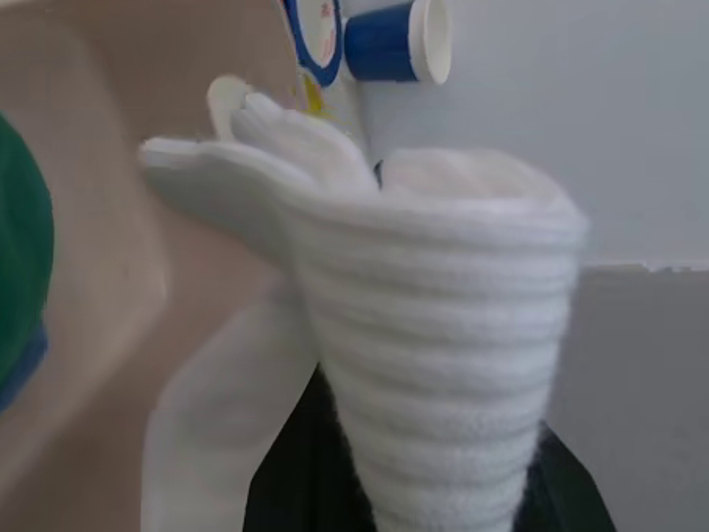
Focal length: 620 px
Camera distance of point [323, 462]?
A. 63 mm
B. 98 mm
A
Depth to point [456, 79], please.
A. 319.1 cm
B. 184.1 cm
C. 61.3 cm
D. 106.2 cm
C
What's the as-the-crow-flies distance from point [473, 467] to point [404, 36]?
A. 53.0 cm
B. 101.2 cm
A
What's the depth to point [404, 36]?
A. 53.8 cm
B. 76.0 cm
A
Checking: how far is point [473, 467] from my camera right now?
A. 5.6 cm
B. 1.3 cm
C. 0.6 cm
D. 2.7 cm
A
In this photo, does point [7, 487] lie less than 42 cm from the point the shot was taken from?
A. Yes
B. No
A
